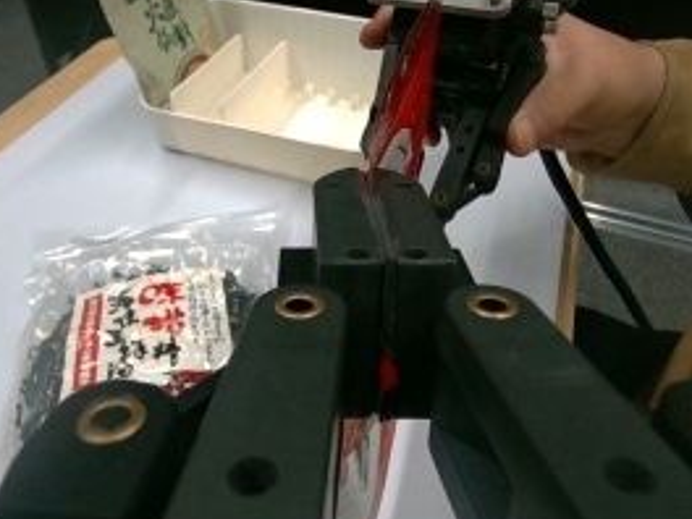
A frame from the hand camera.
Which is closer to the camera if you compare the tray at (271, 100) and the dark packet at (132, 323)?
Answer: the dark packet
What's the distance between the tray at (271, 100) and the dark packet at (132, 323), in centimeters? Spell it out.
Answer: twenty-seven centimetres
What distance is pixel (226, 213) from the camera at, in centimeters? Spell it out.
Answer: forty-six centimetres
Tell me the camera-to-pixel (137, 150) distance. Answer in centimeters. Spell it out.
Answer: fifty-three centimetres
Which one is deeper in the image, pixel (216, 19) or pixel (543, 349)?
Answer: pixel (216, 19)
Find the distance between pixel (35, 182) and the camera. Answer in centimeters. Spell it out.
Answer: forty-nine centimetres
